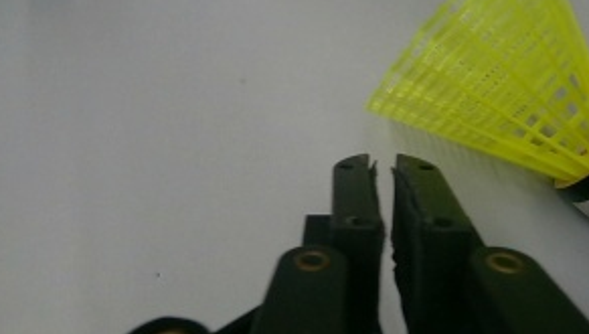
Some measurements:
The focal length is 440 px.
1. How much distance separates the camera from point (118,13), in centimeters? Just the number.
18.8
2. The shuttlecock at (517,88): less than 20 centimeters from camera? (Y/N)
Y
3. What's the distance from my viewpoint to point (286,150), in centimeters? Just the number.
15.0
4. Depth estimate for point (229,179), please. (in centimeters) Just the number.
15.1
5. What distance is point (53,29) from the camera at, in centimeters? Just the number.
19.1
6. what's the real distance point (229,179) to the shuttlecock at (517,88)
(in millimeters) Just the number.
93
